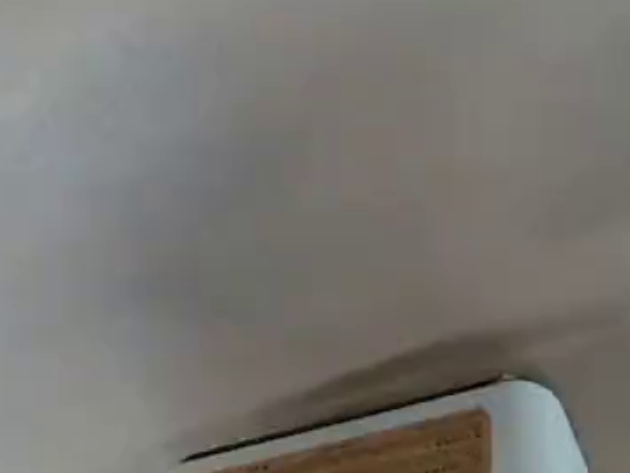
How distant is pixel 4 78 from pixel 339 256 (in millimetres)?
152

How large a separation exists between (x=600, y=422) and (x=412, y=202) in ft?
0.421

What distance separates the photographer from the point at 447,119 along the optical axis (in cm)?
24.7

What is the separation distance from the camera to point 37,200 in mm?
298

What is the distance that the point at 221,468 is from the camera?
1.039ft

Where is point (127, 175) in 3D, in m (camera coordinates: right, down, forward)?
(-0.077, -0.025, 0.283)

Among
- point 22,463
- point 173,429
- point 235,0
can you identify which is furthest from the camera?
point 22,463

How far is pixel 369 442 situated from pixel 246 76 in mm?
156

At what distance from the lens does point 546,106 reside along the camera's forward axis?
0.238 m

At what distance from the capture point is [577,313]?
0.269 m

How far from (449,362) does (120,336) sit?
15.2 centimetres

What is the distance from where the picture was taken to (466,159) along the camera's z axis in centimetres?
25.2

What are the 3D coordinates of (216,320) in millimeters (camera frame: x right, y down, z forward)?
(-44, 38, 306)

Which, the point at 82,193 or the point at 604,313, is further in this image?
the point at 82,193

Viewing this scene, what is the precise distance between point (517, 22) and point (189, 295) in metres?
0.173

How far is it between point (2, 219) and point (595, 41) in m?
0.251

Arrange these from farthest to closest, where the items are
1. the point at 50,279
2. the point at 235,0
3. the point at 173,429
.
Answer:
the point at 173,429 > the point at 50,279 > the point at 235,0

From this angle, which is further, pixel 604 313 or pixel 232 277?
pixel 232 277

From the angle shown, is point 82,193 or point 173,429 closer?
point 82,193

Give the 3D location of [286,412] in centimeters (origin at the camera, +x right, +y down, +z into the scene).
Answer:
(-1.3, 8.3, 32.0)

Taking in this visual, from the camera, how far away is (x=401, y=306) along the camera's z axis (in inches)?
11.17

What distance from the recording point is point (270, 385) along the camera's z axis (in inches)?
12.42

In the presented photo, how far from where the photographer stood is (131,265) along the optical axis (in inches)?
11.89
